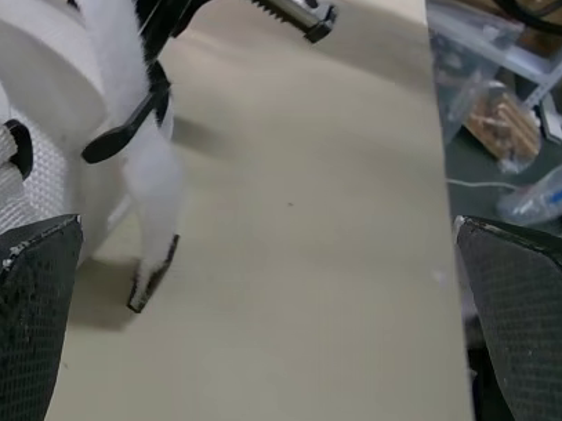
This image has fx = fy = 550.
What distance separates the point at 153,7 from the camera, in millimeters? approx. 180 mm
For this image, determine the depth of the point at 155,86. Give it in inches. approx. 5.5 in
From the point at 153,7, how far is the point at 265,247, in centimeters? approx. 9.5 cm
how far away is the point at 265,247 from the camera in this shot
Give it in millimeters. approx. 205 mm
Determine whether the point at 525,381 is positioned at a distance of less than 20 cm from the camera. yes
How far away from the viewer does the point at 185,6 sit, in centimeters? approx. 18.7 cm
